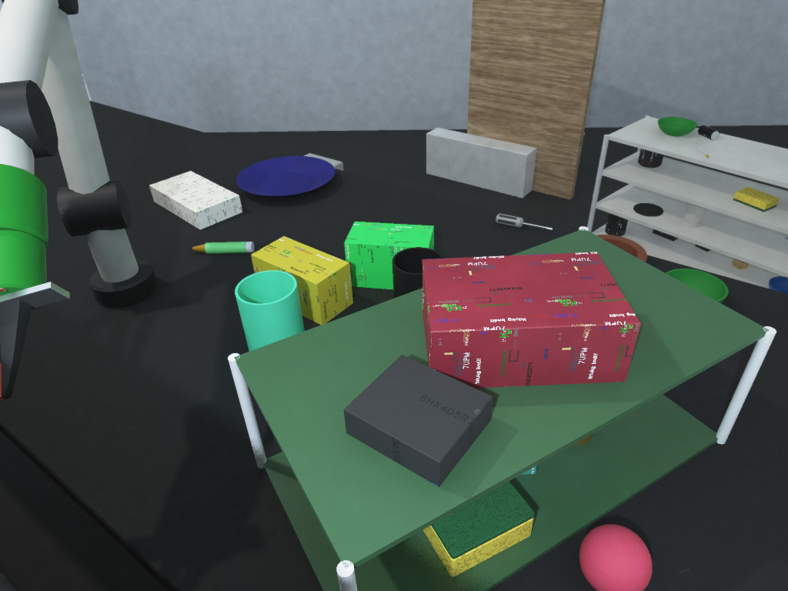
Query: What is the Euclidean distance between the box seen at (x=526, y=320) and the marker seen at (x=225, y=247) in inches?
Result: Approximately 25.3 inches
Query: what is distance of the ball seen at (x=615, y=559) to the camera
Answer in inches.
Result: Approximately 17.6 inches
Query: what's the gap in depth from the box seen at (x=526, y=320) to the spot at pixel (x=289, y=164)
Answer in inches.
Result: Approximately 31.1 inches
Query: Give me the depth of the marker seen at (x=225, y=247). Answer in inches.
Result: Approximately 37.2 inches
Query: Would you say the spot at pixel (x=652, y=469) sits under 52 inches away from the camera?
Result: Yep
